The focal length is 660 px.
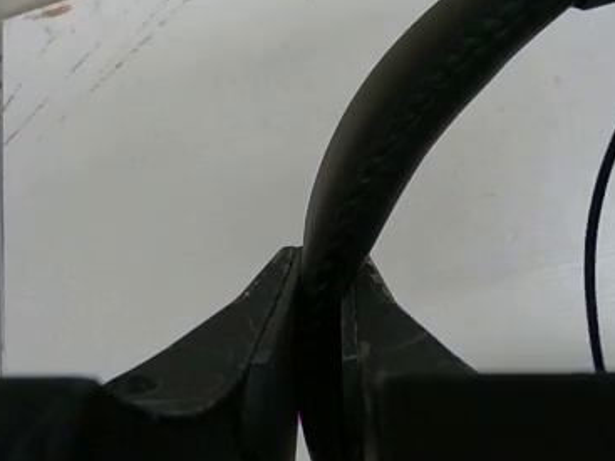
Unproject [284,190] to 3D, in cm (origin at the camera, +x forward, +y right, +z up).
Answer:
(49.9, -1.7, 3.1)

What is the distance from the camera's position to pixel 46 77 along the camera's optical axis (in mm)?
591

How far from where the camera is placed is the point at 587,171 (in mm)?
433

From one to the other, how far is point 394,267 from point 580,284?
0.410 ft

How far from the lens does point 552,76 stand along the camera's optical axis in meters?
0.454

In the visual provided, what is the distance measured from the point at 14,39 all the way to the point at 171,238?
261mm

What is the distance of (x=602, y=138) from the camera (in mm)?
434

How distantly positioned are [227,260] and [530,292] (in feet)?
0.725

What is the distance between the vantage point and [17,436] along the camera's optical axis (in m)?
0.034

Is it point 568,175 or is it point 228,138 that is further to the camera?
point 228,138

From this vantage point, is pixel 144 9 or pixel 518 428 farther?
pixel 144 9

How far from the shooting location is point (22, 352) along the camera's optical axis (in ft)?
1.770

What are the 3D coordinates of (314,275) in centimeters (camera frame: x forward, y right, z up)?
(11.6, 0.1, -0.8)

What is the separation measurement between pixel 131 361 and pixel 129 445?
0.491 metres

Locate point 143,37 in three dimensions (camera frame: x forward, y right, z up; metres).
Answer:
(0.569, -0.141, 0.167)

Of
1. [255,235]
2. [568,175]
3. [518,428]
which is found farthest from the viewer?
[255,235]

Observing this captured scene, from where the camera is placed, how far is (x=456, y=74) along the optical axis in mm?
105

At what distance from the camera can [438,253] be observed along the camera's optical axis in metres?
0.453

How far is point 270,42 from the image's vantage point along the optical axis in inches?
20.87

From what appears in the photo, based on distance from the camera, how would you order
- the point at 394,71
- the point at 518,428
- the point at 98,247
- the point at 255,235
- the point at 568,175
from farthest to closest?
the point at 98,247
the point at 255,235
the point at 568,175
the point at 394,71
the point at 518,428

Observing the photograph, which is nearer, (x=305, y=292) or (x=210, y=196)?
(x=305, y=292)

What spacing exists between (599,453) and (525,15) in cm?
8.8

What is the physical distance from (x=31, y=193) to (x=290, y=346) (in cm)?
52.2
